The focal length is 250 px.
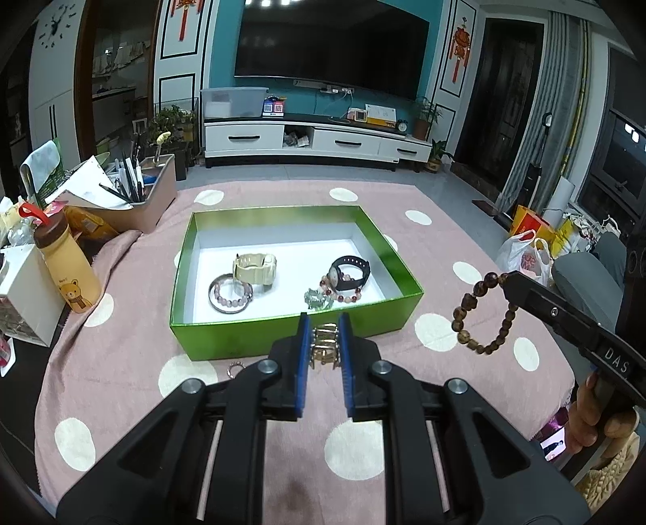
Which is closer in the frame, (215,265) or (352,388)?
(352,388)

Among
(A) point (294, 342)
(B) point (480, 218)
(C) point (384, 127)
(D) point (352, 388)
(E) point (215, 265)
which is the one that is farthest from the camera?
(C) point (384, 127)

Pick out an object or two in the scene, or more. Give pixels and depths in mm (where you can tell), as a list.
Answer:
- gold hair clip [325, 346]: 114 mm
- brown bead bracelet [485, 313]

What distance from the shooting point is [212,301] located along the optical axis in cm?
30.1

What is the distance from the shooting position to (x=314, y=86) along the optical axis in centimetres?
177.0

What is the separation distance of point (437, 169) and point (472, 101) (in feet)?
3.297

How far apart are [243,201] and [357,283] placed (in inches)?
12.59

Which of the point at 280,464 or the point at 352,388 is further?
the point at 280,464

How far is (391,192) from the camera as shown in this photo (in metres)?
0.668

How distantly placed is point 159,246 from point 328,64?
2042mm

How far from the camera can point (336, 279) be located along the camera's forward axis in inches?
13.54

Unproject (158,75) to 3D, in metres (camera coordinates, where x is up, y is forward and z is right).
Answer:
(1.457, 1.257, -1.324)

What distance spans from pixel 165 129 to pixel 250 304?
186.8 cm

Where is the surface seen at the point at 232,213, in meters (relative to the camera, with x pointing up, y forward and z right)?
(0.065, 0.355, -0.137)

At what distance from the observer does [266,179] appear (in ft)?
5.458

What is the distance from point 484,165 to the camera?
2.438m

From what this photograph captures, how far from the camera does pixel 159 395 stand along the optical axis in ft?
0.635

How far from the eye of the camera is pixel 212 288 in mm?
320
